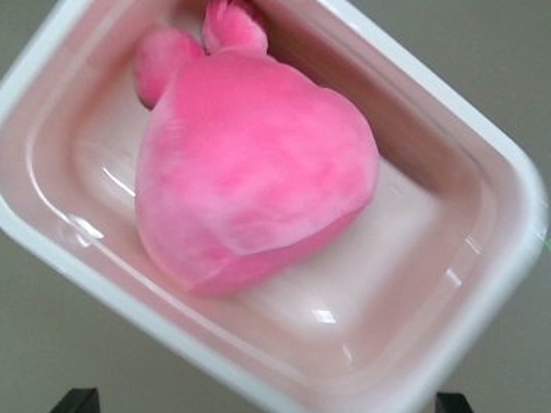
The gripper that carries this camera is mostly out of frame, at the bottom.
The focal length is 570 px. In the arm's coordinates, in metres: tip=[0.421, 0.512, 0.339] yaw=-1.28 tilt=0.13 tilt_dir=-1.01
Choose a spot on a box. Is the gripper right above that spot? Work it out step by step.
Box: pixel (345, 343)
Where the gripper would land: (250, 259)
Offset right in the picture ≈ 0.086 m
Offset up in the picture ≈ -0.100 m
Picture right, in the arm's axes = (cos(yaw), sin(yaw)) = (cos(-1.28), sin(-1.28)) = (0.287, -0.958)
Picture up, in the arm's axes = (-sin(yaw), cos(yaw)) = (0.958, 0.287)
Move = offset right × picture right + offset up × picture up = 0.086 × (0.287, -0.958) + (-0.100) × (0.958, 0.287) = (-0.071, -0.111) m
Goal = tip + move = (0.421, 0.512) + (-0.071, -0.111) = (0.350, 0.401) m
Distance to move = √((-0.071)² + (-0.111)²) = 0.132 m
Lined up (within 0.02 m)? 0.132 ≥ 0.02, so no
